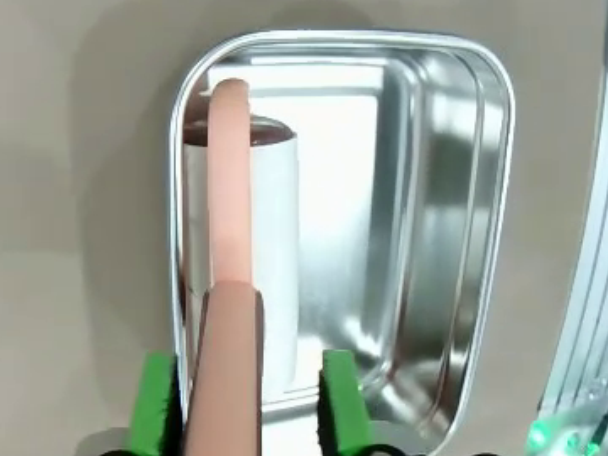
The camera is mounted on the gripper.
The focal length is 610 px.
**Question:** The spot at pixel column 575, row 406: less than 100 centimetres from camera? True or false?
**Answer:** true

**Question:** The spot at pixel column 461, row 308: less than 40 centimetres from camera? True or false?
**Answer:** true

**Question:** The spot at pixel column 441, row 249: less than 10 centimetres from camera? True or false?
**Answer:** false

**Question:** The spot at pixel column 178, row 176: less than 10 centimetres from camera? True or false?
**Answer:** false

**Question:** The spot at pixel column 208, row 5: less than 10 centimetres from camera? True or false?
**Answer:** false

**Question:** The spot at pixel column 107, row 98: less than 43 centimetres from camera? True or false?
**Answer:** true

